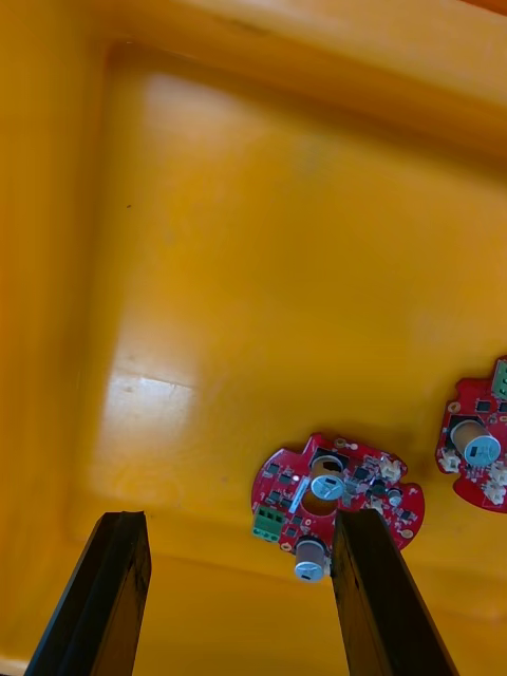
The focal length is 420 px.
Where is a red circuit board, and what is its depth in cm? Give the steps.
Location: (279, 482)
Endpoints: (251, 494), (423, 494)
Size in the image = 423 − 251 = 172 px
Real size ≈ 9.0 cm
Distance = focal length × real size ÷ size in the image = 420 × 9.0 ÷ 172 = 22.0 cm
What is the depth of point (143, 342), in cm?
19.2
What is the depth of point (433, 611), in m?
0.278
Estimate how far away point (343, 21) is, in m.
0.085
